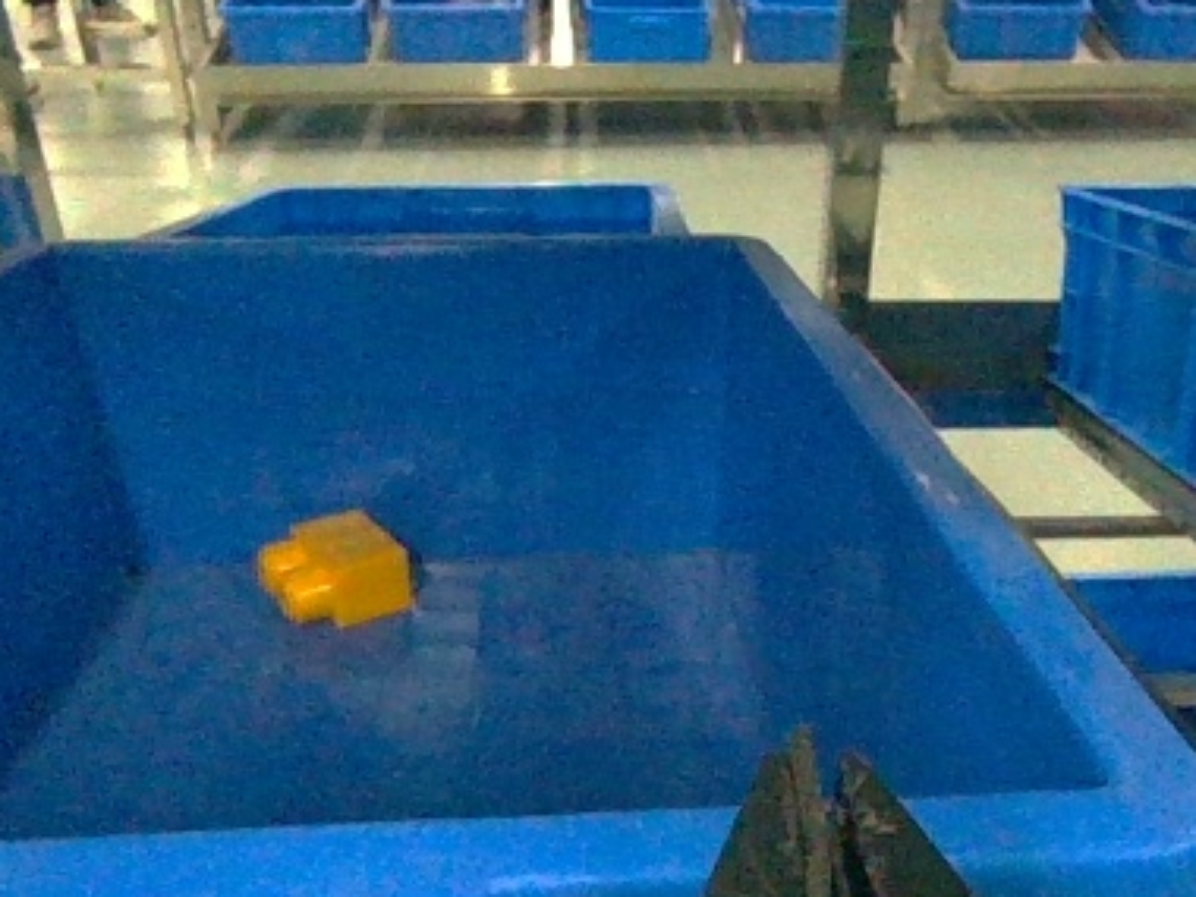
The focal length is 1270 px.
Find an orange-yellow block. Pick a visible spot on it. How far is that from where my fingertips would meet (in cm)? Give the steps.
Where the fingertips would meet: at (806, 805), depth ≈ 10.0 cm
Orange-yellow block: at (338, 571), depth ≈ 58.7 cm
Forward = object depth - fingertip depth = 58.7 - 10.0 = 48.7 cm
Right of the fingertips ≈ -17.4 cm
Down from the fingertips ≈ 0.1 cm
Straight-line distance = √(forward² + right² + down²) = √(48.7² + (-17.4)² + 0.1²) = 51.7 cm
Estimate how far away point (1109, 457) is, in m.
0.988
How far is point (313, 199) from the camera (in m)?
1.015
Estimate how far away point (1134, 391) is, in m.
0.918
